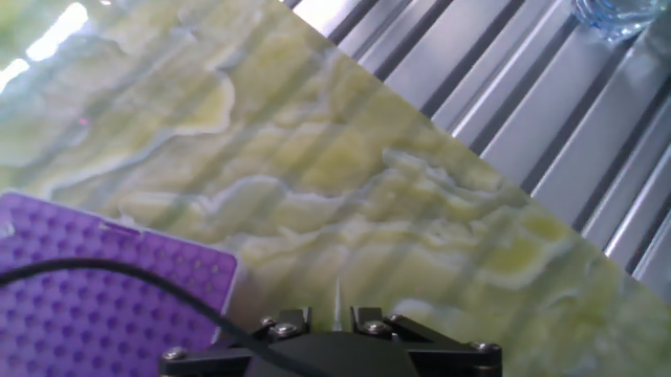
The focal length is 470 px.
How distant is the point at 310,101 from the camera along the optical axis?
30.8cm

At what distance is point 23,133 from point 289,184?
0.163m

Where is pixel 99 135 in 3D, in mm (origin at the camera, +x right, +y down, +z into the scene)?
(-146, -30, 290)

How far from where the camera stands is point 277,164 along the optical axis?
295 mm

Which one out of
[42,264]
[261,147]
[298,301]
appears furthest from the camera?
[261,147]

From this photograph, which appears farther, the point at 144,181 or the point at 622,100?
the point at 622,100

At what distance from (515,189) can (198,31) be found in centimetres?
23.0

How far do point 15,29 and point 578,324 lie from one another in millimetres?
395

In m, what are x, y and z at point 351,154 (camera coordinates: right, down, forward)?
(0.008, -0.019, 0.301)

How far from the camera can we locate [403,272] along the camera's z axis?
283 mm

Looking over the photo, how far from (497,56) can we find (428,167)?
0.099 meters

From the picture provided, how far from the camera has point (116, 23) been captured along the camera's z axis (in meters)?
0.310

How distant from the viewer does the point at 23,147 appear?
0.285 m

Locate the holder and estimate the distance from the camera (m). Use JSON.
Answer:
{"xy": [94, 298], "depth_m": 0.224}

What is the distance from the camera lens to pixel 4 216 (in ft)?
0.753

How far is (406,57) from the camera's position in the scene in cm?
32.4

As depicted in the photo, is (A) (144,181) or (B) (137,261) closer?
(B) (137,261)

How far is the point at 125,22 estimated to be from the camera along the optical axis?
31.1 centimetres
